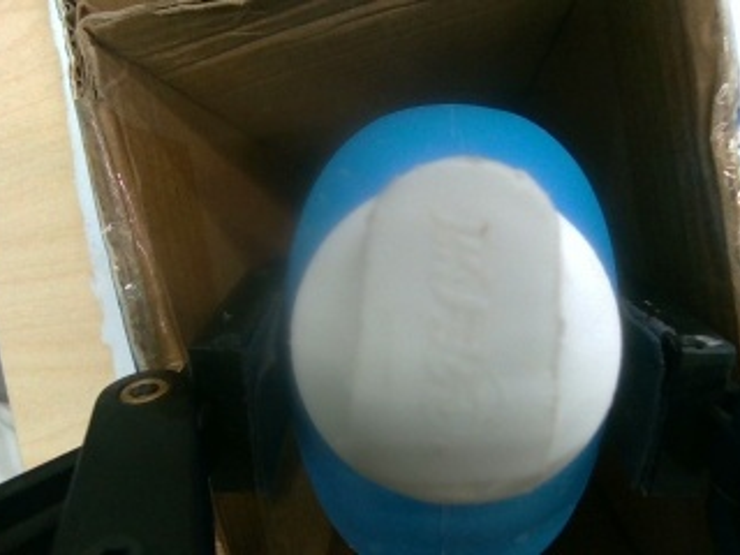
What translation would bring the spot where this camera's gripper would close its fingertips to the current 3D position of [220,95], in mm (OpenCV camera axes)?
(-48, -49, 4)

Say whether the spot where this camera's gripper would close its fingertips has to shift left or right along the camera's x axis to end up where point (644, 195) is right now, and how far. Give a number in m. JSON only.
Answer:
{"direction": "right", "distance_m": 0.042}

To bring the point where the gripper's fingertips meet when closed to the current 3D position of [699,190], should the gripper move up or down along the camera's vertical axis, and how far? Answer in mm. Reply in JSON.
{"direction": "up", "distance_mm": 21}

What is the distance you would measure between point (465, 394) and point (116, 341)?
0.869 feet

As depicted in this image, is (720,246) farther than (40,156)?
No

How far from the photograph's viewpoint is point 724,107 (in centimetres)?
7.1

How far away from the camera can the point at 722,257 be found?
0.08 metres

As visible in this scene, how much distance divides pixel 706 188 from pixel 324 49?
0.08 m

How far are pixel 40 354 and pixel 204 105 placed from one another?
0.25 m

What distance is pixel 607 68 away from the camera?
10.5 centimetres

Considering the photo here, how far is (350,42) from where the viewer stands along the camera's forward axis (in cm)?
10.5

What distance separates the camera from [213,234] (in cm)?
9.7

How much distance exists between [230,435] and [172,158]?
0.194ft

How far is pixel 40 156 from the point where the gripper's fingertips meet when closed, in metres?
0.28

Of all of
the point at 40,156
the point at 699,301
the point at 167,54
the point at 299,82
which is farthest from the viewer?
the point at 40,156

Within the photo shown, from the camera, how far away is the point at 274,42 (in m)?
0.10

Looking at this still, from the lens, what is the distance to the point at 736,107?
0.07 m

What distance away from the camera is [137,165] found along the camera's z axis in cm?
9.1

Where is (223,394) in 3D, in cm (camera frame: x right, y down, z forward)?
(-2.2, 1.7, 7.4)

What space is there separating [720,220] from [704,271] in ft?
0.04

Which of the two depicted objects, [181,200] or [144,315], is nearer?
[144,315]

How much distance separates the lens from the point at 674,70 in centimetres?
7.9

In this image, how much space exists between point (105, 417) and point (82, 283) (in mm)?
251

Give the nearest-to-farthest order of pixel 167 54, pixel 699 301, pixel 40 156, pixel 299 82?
1. pixel 699 301
2. pixel 167 54
3. pixel 299 82
4. pixel 40 156

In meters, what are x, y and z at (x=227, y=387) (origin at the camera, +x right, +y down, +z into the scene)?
(-0.021, 0.016, 0.074)

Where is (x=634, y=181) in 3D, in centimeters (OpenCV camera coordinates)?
(5.5, -2.0, 10.3)

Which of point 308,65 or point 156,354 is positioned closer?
point 156,354
